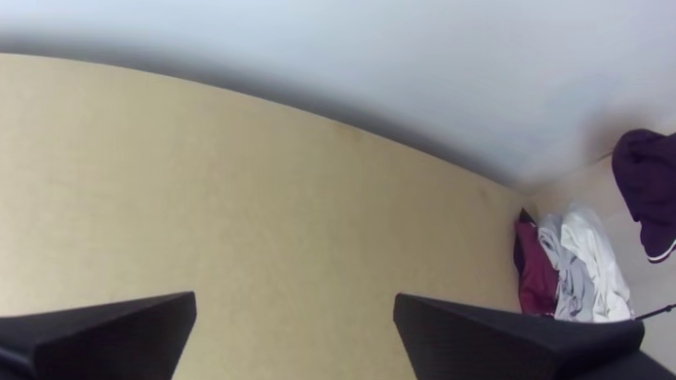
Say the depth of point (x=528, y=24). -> 42 cm.
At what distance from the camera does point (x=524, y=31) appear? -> 43 cm.
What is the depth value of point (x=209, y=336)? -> 23 cm.
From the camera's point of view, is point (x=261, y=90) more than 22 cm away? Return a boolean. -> True
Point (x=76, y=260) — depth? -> 19 cm.
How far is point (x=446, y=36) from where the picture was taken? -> 45 cm.
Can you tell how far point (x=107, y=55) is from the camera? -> 37 cm.
